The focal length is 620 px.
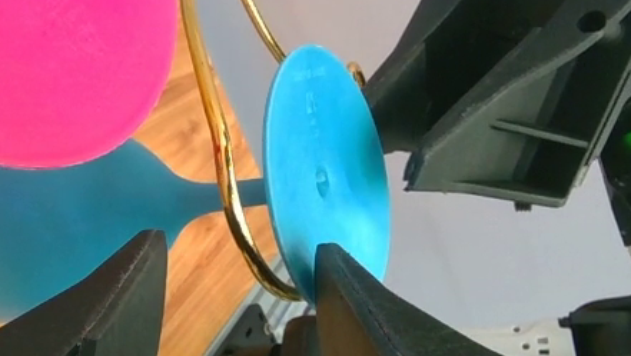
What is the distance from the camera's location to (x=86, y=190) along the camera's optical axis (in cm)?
18.4

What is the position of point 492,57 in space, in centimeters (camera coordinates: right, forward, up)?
(6.4, 23.7, 4.4)

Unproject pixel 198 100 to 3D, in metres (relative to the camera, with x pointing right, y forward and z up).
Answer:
(-0.144, 0.739, 0.094)

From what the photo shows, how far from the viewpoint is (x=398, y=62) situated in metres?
0.209

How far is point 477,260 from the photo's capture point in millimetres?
871

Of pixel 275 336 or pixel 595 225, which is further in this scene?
pixel 595 225

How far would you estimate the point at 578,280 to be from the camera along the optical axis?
83.9cm

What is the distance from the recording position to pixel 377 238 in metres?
0.184

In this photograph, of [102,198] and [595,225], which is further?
[595,225]

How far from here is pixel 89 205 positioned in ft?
0.600

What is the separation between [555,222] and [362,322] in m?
0.784

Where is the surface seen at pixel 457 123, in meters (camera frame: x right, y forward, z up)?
(0.040, 0.186, 0.016)

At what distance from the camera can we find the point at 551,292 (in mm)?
857

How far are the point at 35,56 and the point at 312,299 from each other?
0.085m

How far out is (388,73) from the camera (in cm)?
20.7

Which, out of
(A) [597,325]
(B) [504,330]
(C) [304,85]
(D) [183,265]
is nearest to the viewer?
(C) [304,85]

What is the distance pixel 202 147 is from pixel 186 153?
0.035 meters

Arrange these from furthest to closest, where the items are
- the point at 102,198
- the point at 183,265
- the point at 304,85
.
the point at 183,265
the point at 102,198
the point at 304,85

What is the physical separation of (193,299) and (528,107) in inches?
19.45

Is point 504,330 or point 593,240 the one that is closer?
point 504,330

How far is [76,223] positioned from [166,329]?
0.435 metres

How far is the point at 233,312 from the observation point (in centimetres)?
69.8

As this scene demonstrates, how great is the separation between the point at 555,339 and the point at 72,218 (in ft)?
1.520
